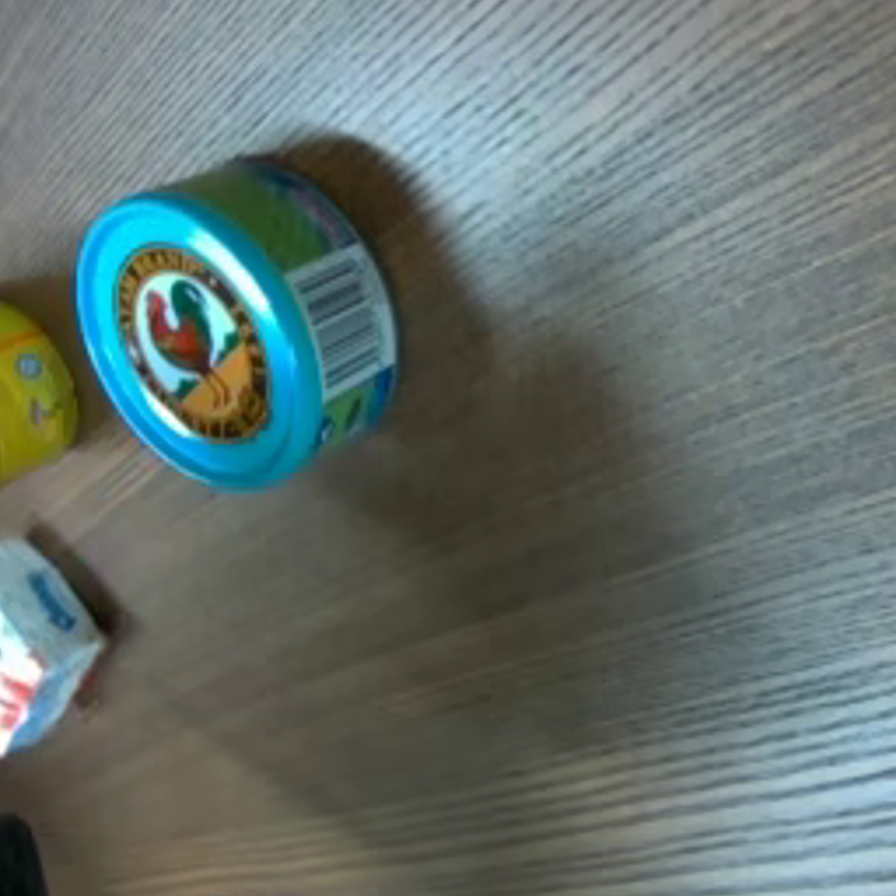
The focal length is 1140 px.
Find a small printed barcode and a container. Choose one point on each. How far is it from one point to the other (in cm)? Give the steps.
Small printed barcode: at (334, 281), depth: about 25.0 cm
Container: at (239, 334), depth: about 25.1 cm
Gap across the image: about 2.4 cm
Depth gap = 25.1 - 25.0 = 0.1 cm
Total distance = sqrt(gap across the image^2 + depth gap^2) = sqrt(2.4^2 + 0.1^2) = 2.4 cm
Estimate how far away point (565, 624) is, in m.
0.285
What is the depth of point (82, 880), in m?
0.514
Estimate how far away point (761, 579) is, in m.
0.249
